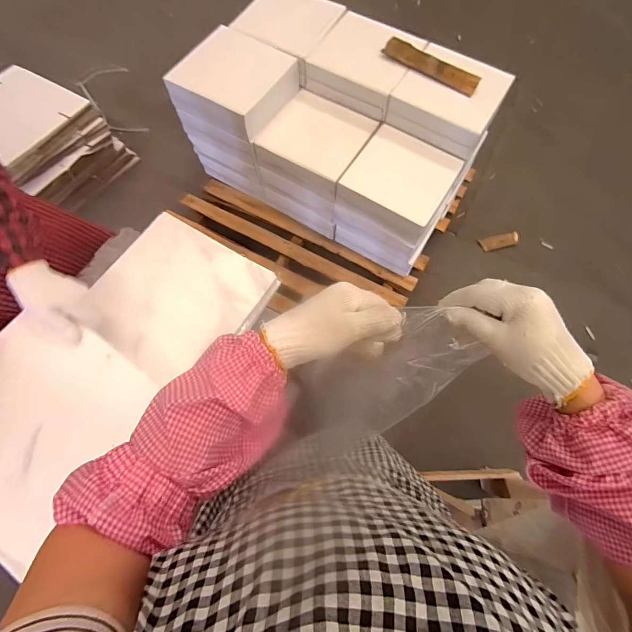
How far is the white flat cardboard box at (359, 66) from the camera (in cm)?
124.4
